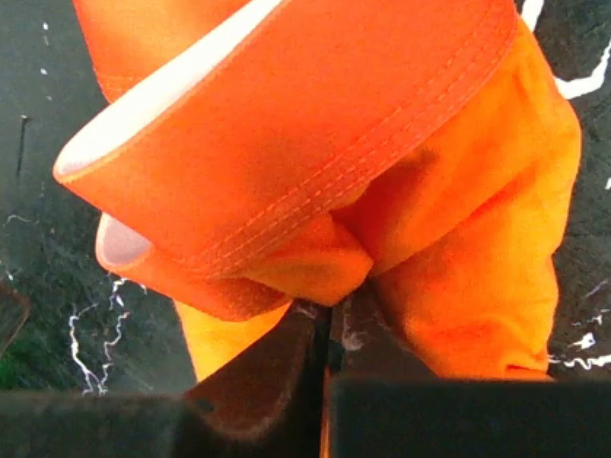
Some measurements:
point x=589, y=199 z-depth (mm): 120
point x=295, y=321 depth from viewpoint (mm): 111
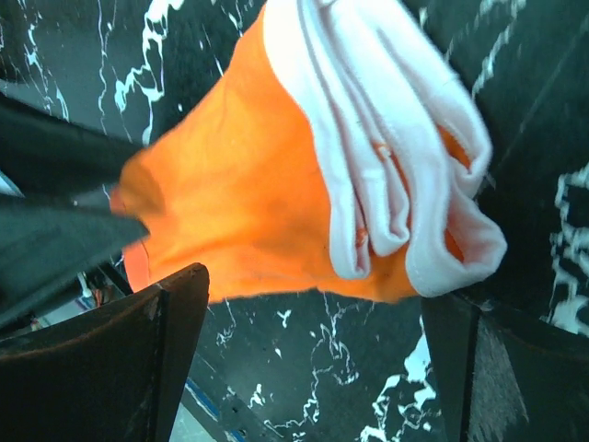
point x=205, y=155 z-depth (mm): 176
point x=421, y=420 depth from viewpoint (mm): 186
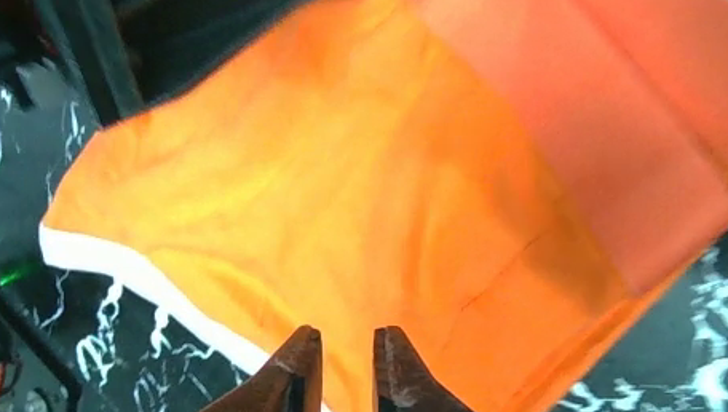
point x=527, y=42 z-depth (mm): 175
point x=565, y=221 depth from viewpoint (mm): 179
